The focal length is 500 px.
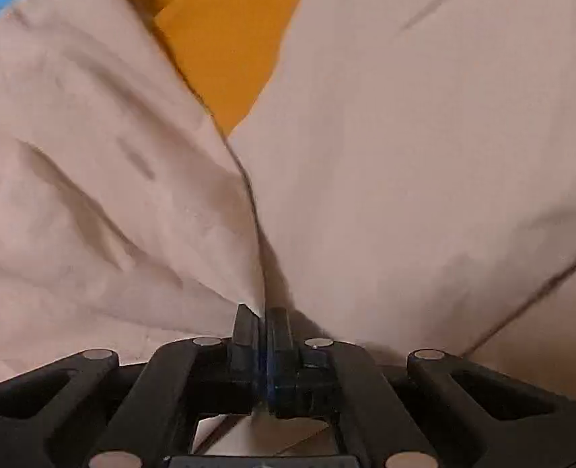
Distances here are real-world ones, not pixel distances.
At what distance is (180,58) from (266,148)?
0.083 meters

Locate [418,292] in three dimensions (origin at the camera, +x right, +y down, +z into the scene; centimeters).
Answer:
(4.2, 1.9, 15.7)

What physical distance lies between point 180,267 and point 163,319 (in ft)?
0.060

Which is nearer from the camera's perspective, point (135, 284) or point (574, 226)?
point (574, 226)

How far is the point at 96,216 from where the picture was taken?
0.195 m

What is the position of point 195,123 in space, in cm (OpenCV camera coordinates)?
(-4.0, -4.8, 21.4)

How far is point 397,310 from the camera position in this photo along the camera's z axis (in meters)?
0.160

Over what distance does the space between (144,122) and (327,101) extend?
7.9 centimetres

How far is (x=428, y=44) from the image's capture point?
0.569ft

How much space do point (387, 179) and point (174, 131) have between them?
0.095 m

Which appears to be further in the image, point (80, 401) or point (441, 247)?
point (441, 247)

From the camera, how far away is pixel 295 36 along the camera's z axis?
20.9 cm

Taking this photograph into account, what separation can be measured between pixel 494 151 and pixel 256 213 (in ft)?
0.300

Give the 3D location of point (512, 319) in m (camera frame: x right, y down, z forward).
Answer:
(0.073, 0.028, 0.152)

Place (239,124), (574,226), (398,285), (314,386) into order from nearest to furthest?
(314,386)
(574,226)
(398,285)
(239,124)

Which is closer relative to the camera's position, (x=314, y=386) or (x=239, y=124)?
(x=314, y=386)

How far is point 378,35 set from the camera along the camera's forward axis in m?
0.185

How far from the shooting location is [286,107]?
200mm

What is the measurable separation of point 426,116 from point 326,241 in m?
0.056

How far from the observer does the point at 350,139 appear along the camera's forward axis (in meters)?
0.180

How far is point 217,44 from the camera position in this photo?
0.233m

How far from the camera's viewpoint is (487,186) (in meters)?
0.149

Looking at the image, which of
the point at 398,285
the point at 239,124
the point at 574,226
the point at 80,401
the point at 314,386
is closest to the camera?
the point at 80,401
